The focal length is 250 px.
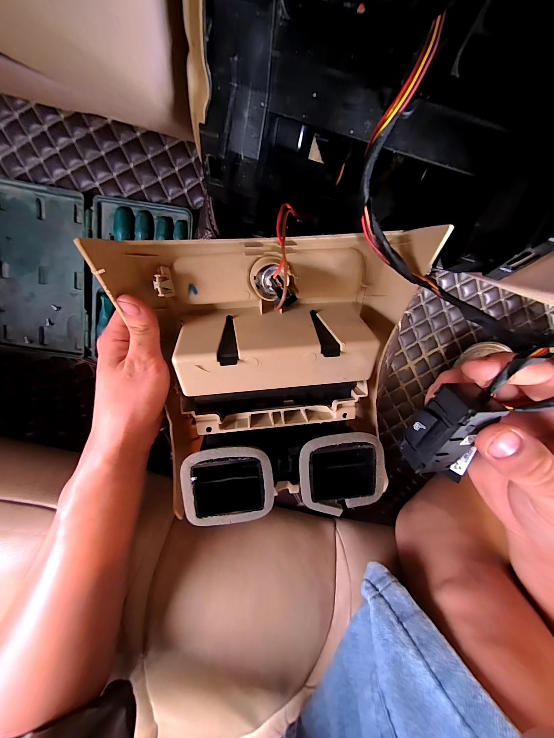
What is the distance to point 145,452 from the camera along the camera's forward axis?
8.64 inches

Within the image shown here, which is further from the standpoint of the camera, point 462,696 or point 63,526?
point 63,526

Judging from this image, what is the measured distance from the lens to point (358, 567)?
273mm

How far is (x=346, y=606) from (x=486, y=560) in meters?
0.141

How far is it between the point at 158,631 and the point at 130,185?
2.091 ft

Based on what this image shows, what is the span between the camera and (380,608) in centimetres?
19.0

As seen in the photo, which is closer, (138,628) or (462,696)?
(462,696)

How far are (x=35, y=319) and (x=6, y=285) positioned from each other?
7.9 cm

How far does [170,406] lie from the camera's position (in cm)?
26.7

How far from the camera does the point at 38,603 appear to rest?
185 mm

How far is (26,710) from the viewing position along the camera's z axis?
17.5cm

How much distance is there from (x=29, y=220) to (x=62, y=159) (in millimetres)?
122

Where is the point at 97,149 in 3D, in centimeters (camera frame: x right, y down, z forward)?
(-31.5, -38.5, 44.2)

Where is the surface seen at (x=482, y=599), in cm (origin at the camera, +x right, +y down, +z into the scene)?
(14.4, 16.1, 17.6)

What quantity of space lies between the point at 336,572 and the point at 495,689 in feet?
0.535

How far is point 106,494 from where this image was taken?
0.192m

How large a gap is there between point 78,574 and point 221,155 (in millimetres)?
304

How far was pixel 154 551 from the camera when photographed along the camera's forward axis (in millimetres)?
255

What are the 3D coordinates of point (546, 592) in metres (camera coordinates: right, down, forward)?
(0.184, 0.153, 0.172)

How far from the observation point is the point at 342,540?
11.94 inches

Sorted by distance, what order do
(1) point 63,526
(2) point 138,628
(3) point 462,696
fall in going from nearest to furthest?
1. (3) point 462,696
2. (1) point 63,526
3. (2) point 138,628

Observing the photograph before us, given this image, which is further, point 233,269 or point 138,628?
point 138,628

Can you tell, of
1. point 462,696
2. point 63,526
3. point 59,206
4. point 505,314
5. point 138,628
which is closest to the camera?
point 462,696
